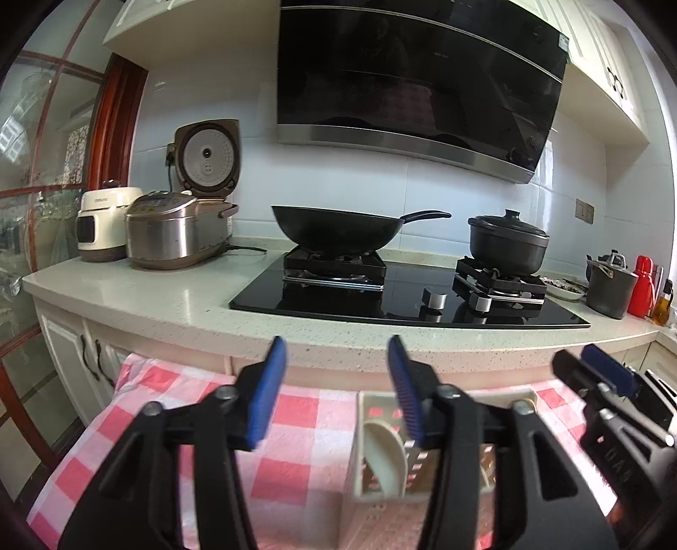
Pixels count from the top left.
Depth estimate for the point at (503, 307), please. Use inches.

Approx. 19.6 inches.

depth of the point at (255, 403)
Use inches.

Approx. 2.9 inches.

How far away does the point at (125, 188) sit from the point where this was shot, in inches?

Approx. 22.5 inches.

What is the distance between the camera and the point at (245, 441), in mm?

Approx. 61 millimeters.

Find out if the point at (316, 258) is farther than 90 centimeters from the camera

No.

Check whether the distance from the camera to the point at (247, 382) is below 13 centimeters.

Yes.

